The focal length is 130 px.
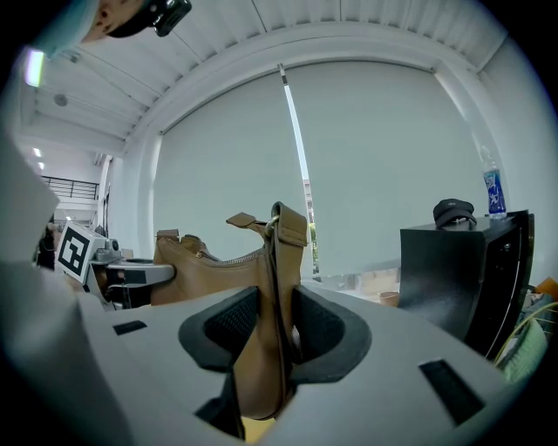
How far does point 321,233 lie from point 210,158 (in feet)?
3.560

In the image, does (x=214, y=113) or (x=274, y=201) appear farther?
(x=214, y=113)

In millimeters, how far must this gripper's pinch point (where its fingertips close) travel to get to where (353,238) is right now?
752

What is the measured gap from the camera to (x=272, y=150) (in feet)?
2.880

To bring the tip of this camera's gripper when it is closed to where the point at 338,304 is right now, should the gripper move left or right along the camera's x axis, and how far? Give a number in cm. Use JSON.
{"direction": "right", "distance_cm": 4.4}

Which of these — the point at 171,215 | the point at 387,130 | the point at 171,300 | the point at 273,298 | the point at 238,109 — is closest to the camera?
the point at 273,298

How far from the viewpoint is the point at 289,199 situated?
0.833 m

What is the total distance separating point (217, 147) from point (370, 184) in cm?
121.1

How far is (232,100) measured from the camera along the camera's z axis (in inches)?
40.34

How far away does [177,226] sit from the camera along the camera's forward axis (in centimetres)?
112.5

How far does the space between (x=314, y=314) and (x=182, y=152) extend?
172.3 centimetres

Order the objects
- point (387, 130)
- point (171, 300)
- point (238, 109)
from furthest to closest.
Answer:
point (238, 109) → point (387, 130) → point (171, 300)

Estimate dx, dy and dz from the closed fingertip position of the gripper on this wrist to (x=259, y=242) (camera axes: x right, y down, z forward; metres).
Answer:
(-0.117, 0.112, 0.771)

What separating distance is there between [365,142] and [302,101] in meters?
0.581

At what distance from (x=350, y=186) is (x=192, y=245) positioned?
82.1cm

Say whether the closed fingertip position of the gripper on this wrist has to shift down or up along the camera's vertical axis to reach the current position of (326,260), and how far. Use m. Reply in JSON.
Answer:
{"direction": "down", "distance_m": 0.197}

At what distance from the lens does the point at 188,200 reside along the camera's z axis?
108.6cm

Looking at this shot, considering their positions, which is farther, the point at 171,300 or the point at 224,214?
the point at 224,214

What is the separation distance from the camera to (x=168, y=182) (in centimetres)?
120.9

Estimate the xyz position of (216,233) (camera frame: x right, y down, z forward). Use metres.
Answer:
(-0.481, 0.123, 0.980)

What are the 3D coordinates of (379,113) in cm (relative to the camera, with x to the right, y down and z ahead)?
(74.9, -77.0, 66.6)

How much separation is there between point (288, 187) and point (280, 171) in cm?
13.0

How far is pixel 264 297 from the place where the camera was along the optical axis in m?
0.099

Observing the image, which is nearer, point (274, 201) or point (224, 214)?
point (274, 201)

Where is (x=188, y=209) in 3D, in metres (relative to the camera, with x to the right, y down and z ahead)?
(-0.821, -0.081, 1.082)

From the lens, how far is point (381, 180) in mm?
670

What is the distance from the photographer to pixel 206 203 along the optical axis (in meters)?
1.021
